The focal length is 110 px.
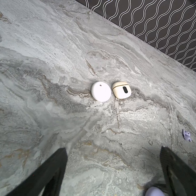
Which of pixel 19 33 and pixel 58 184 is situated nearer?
pixel 58 184

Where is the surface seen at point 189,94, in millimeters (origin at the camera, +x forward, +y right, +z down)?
(466, 441, -13)

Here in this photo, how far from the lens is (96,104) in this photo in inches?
10.29

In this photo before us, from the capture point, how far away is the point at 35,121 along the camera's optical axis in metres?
0.204

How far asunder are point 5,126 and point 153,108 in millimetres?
343

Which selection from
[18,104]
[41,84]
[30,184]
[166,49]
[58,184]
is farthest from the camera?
[166,49]

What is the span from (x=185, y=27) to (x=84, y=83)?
601mm

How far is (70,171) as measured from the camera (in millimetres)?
191

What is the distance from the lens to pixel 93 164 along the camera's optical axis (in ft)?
0.673

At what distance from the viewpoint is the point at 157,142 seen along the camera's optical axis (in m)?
0.278

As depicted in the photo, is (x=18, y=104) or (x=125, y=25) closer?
(x=18, y=104)

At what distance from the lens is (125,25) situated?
507 millimetres

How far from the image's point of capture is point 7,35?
254 millimetres

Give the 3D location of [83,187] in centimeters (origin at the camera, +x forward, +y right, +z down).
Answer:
(18.7, -2.1, 13.2)

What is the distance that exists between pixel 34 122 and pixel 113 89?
6.94 inches

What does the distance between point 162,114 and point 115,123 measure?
18.7 cm

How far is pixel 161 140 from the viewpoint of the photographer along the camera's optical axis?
0.286 meters
